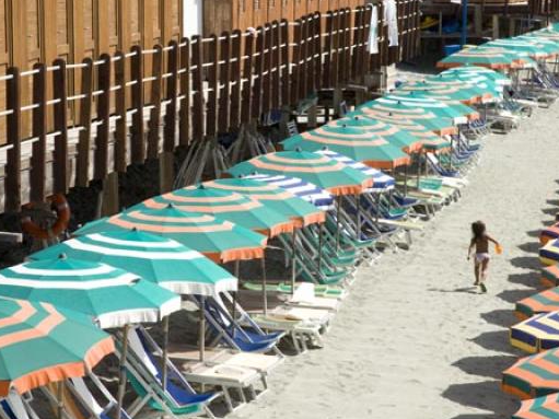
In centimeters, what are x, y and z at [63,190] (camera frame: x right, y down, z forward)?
(-215, -19, 1444)

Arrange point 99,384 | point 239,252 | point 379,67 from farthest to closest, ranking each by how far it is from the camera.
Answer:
point 379,67 → point 239,252 → point 99,384

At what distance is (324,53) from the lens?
27.2 m

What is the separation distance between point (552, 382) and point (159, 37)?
10.1 m

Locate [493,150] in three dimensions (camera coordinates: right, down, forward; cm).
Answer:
(455, -125, 3067)

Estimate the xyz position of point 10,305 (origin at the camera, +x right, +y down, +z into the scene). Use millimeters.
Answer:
(-1809, 647, 9756)

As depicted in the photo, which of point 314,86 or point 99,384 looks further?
point 314,86

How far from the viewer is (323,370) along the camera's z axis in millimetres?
14473

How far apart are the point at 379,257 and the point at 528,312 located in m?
5.62

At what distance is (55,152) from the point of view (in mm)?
14335

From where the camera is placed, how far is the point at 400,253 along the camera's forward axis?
20.3 meters

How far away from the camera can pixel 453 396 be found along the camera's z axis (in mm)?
13793

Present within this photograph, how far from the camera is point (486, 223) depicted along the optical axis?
22.8 metres

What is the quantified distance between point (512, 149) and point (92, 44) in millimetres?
15264

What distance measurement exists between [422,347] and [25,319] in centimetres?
680

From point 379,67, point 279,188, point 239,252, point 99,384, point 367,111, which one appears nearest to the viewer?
point 99,384

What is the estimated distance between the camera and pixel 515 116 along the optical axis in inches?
1350

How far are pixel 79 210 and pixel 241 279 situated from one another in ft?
21.6

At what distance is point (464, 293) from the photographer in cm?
1808

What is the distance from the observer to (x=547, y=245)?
1708cm

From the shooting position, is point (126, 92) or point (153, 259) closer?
point (153, 259)

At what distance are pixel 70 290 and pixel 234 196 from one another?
180 inches

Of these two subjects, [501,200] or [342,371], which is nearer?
[342,371]
